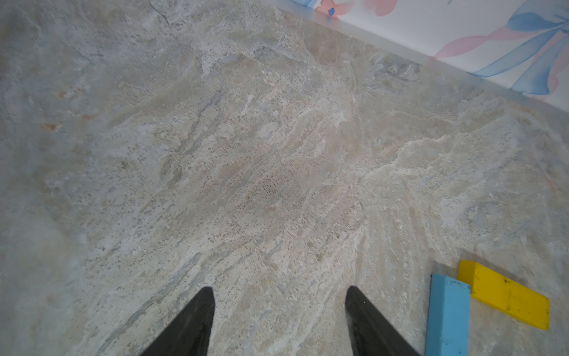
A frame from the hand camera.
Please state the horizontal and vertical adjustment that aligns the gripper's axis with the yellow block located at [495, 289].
right 8.2 inches; down 3.4 inches
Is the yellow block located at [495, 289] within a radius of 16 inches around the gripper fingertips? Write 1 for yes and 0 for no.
1
